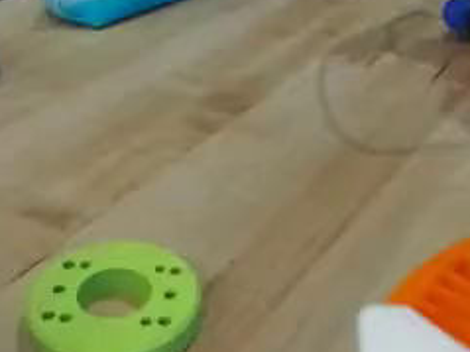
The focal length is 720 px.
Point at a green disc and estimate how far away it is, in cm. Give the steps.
Pixel: (95, 345)
Edges: (26, 310), (199, 310)
Span in the image = 199 - 26 = 173 px
True span ≈ 8.5 cm
Depth = focal length × true span / span in the image = 720 × 8.5 / 173 = 35.4 cm
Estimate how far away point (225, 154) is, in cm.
51.9
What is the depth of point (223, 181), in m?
0.492
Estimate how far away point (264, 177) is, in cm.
50.1
